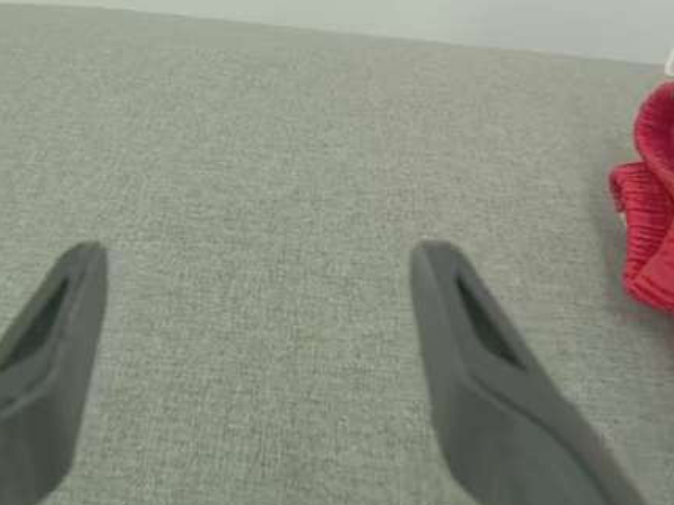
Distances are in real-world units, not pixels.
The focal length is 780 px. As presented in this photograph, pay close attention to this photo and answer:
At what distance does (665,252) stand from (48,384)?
19.3cm

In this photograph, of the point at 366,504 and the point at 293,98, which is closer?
the point at 366,504

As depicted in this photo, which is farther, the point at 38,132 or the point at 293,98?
the point at 293,98

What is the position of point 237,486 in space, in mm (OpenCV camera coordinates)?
(-25, 56, 186)

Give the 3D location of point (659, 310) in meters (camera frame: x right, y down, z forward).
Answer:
(0.096, 0.017, 0.245)

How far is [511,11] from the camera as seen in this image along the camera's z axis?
0.583m

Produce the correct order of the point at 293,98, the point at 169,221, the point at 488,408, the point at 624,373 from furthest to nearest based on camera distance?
the point at 293,98, the point at 169,221, the point at 624,373, the point at 488,408

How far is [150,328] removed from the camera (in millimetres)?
218

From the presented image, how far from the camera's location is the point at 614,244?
0.879 feet

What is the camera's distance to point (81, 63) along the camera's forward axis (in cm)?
35.0

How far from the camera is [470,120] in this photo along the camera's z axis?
1.093 feet

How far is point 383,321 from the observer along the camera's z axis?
22.9 centimetres

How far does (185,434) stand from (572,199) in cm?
16.7

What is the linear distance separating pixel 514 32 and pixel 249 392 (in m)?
0.465

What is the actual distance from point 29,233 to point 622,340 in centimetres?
18.6

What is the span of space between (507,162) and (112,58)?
0.190 metres

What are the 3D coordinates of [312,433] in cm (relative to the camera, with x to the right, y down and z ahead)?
(-0.7, 4.6, 19.8)

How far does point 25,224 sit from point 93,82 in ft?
0.357

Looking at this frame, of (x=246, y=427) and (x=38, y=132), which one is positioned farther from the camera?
(x=38, y=132)

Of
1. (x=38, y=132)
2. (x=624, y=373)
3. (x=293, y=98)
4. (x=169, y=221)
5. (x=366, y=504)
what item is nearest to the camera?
(x=366, y=504)

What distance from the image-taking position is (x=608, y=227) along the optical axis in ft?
0.907

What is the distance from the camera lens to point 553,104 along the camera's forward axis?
0.359 m

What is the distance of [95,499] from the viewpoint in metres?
0.178
